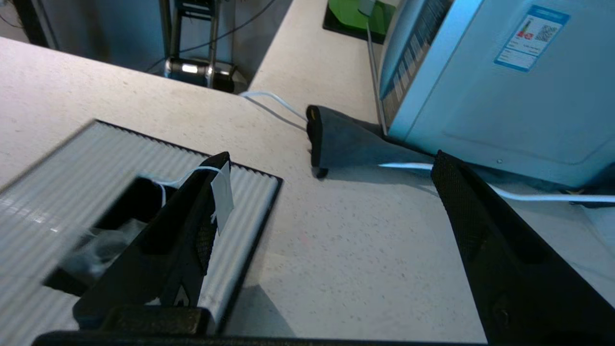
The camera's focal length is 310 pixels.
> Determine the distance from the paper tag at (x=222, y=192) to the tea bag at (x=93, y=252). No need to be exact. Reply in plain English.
I get 8 cm.
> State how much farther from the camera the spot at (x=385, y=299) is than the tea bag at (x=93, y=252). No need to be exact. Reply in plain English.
Roughly 18 cm.
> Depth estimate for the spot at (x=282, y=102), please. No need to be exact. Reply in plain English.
Around 49 cm.
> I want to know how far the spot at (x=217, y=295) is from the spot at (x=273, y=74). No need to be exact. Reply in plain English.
Best guess: 50 cm.
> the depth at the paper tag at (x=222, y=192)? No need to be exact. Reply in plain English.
The paper tag at (x=222, y=192) sits about 11 cm away.
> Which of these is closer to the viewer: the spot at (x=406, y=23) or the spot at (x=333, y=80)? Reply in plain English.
The spot at (x=406, y=23), I think.
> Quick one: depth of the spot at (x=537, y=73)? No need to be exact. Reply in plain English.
Approximately 38 cm.
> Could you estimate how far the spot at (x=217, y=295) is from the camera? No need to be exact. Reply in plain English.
Its depth is about 15 cm.
